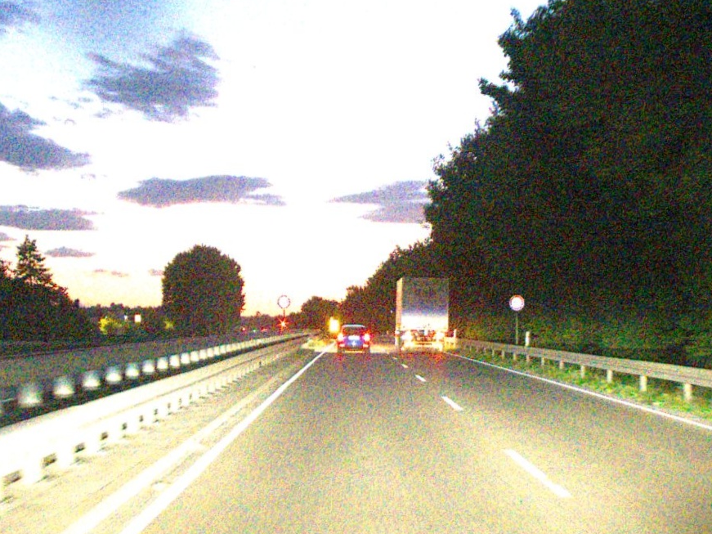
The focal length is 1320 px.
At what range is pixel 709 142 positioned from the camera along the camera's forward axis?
24760 mm

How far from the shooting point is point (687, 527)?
33.6ft

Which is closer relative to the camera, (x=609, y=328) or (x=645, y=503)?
(x=645, y=503)

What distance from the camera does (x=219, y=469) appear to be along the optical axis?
14.1m

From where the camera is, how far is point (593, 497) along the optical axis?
12.0 meters

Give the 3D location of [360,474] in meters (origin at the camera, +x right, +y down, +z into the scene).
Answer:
(0.04, 2.05, 13.61)

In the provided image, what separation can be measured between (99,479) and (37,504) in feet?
5.42

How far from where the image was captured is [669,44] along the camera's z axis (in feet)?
89.8

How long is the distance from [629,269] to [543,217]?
488 cm

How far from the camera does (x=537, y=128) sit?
45.7 meters

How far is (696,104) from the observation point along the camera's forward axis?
2451 cm

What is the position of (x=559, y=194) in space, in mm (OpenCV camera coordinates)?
(6972, -2367, 45152)

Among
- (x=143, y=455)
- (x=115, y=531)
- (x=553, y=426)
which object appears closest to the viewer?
(x=115, y=531)

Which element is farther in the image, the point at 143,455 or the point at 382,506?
the point at 143,455

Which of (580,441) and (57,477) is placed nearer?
(57,477)

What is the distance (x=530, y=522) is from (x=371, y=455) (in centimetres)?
548

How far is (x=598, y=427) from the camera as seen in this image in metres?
20.5

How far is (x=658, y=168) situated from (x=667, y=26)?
2.89 m

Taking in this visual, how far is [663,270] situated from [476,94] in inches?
396

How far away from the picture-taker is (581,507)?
11.3 m

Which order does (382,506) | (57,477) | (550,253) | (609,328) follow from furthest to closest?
1. (550,253)
2. (609,328)
3. (57,477)
4. (382,506)

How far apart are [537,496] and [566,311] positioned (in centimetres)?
4550

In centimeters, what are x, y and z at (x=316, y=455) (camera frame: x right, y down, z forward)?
(-47, 214, 1565)
